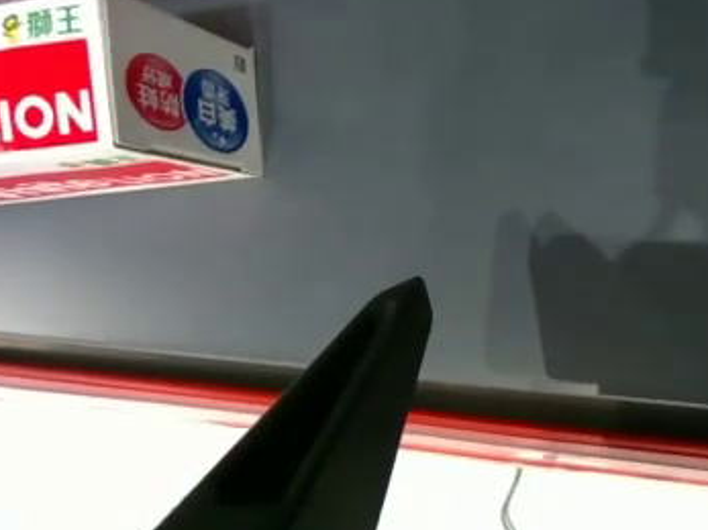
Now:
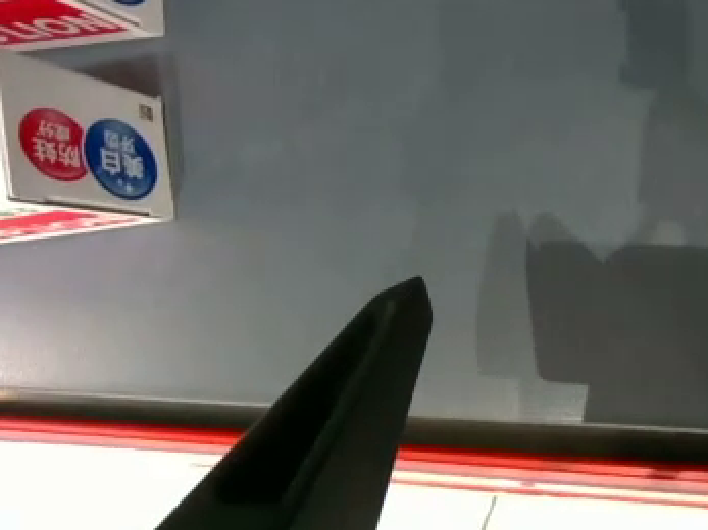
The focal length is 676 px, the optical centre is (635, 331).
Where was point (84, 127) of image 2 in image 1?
[184, 75]
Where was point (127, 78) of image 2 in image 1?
[224, 27]
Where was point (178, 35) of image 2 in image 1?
out of view
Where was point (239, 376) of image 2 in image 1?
[326, 338]
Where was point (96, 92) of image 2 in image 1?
[196, 40]
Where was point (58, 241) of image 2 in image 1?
[145, 194]
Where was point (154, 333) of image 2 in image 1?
[239, 291]
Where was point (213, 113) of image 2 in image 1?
[307, 66]
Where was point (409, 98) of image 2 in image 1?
[513, 57]
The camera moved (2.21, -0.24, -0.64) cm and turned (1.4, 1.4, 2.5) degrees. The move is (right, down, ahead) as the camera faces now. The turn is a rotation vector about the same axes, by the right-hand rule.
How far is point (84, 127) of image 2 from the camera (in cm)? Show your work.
Same point in image 1: (184, 75)
Lens distortion: small
Without the rotation = (184, 75) rotated by (-1.4, -1.4, -2.5) degrees = (153, 110)
Disparity in x = 153 - 84 = 69 px
Pixels from centre = 153 - 635 = -482 px
Depth = (focal length * move right - pixels from centre * move ahead) / disparity = (676 * 2.21 - (-482) * (-0.64)) / 69 = (1493.96 - 308.48) / 69 = 1185.48 / 69 = 17.2 cm
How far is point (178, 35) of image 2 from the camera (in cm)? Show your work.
Same point in image 1: out of view, so can't triangulate
Depth by eye: about 19.4 cm
